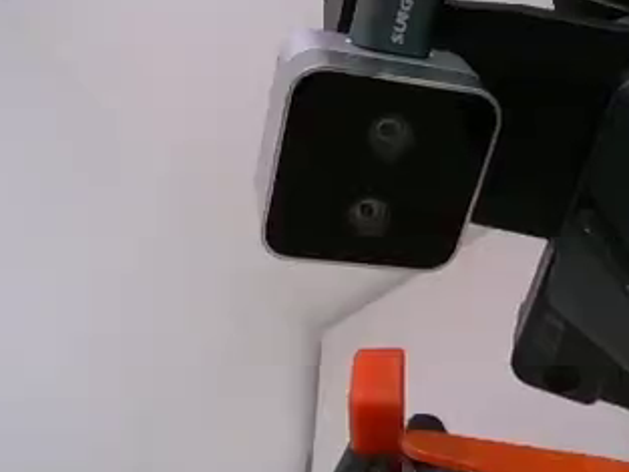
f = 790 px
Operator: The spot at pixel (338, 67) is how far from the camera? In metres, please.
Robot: In this image, the depth of the spot at pixel (338, 67) is roughly 0.140m.
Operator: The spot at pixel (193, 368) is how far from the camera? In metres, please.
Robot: In this image, the depth of the spot at pixel (193, 368) is roughly 0.829m.
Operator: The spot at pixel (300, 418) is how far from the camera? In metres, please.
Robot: In this image, the depth of the spot at pixel (300, 418) is roughly 0.937m.
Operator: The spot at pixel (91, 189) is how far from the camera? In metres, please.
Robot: In this image, the depth of the spot at pixel (91, 189) is roughly 0.857m.
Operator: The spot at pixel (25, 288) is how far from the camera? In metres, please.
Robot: In this image, the depth of the spot at pixel (25, 288) is roughly 0.701m.
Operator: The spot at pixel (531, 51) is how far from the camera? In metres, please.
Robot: In this image, the depth of the spot at pixel (531, 51) is roughly 0.152m.
